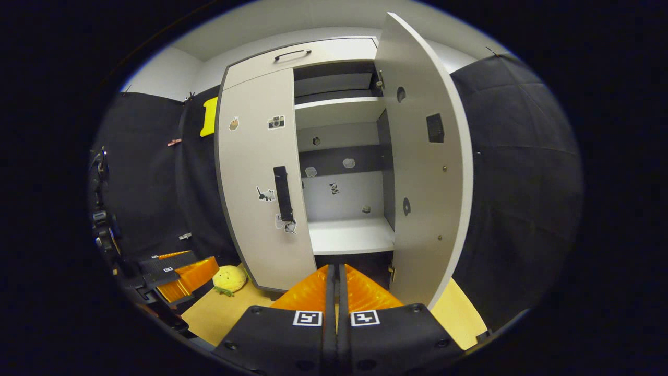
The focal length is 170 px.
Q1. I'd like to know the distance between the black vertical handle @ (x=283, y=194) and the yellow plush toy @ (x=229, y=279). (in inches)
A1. 22.6 inches

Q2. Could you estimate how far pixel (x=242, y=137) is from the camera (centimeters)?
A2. 33.6 centimeters

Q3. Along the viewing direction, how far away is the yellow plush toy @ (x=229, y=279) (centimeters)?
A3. 51.9 centimeters

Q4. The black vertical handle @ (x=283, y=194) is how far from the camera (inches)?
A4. 13.5 inches

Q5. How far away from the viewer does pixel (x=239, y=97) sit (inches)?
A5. 12.1 inches

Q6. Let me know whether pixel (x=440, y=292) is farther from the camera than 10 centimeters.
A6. Yes

